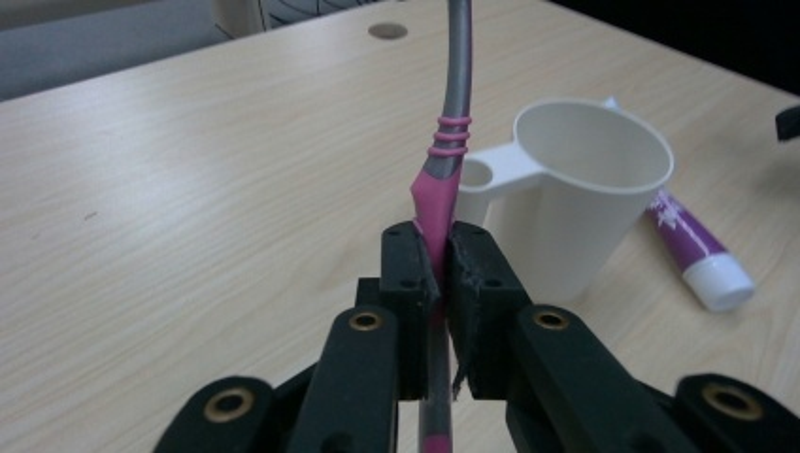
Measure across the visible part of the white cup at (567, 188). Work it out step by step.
Real size ≈ 7.6 cm
Edge pixels: (513, 134), (620, 241)
Size in the image = √((620 - 513)² + (241 - 134)²) = 151 px
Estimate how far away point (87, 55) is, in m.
1.762
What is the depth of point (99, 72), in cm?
167.6
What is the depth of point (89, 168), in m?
0.315
